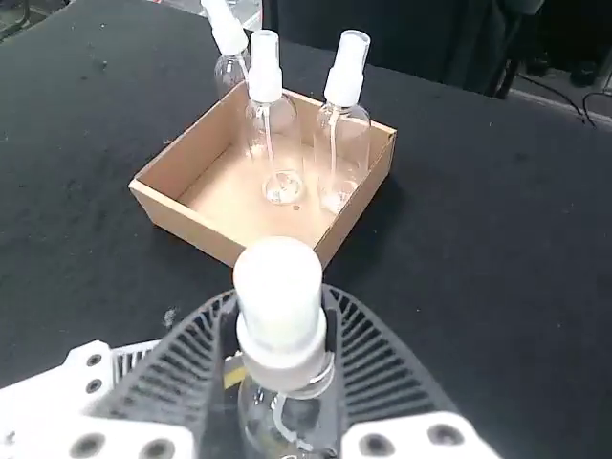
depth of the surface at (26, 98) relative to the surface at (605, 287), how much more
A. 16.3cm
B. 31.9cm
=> A
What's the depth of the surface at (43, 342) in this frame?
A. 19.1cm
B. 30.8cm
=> B
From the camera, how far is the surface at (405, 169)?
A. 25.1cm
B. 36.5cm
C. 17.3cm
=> B
